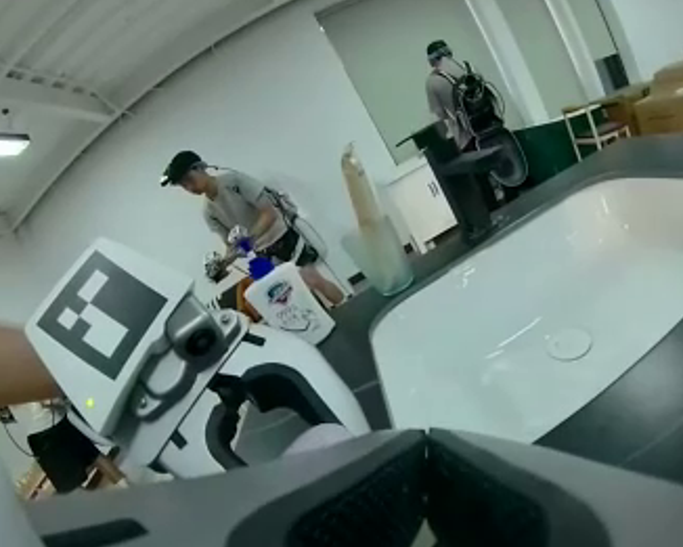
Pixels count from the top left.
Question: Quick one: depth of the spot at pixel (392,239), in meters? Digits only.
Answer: 0.42

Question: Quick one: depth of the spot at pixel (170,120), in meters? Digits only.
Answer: 2.72

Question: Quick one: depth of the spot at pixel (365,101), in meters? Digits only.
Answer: 2.68

